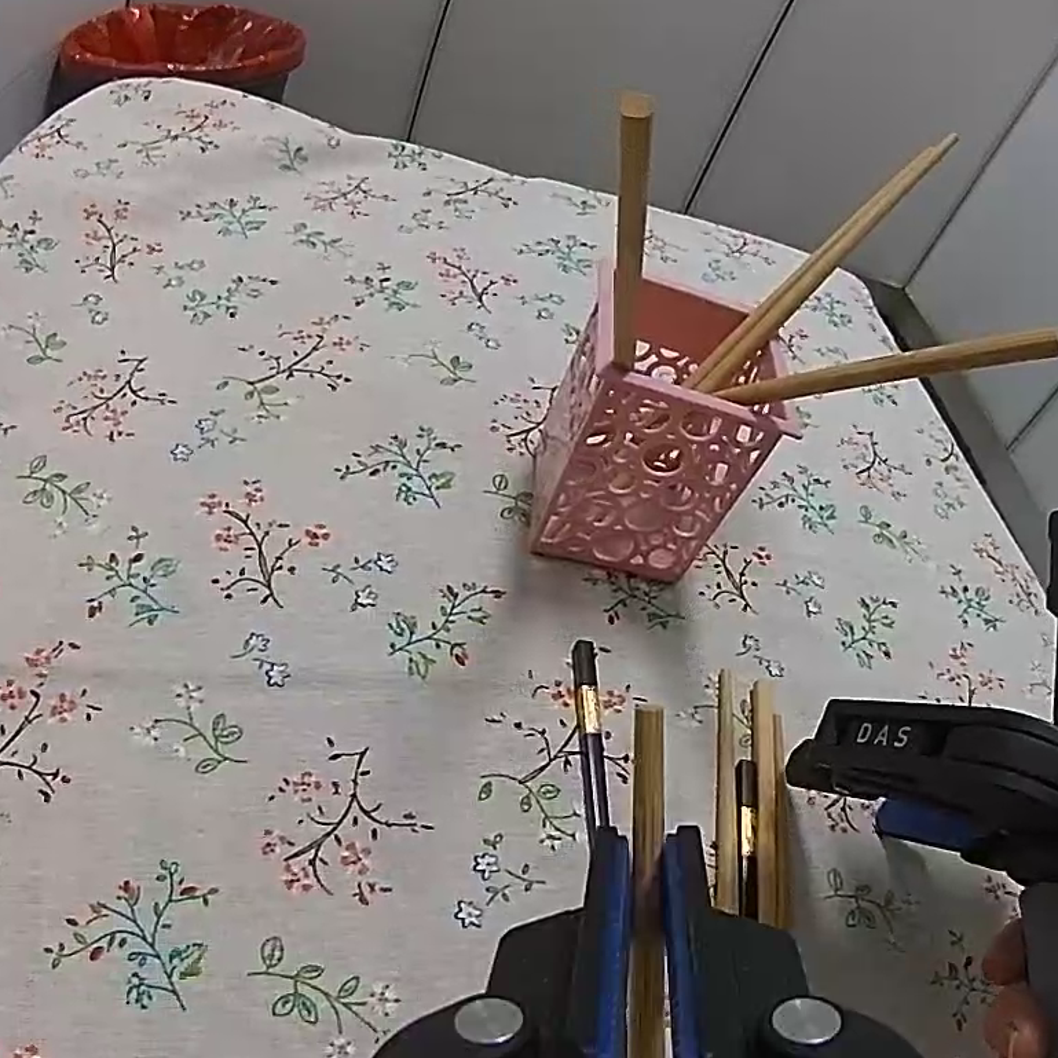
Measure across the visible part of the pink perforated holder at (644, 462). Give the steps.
Actual span ≈ 11.7 cm
Edges: (624, 572), (713, 300)
Span in pixels = √((713 - 624)² + (572 - 300)²) = 286 px
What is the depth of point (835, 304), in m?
0.568
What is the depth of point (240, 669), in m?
0.263
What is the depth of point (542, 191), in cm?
50.2
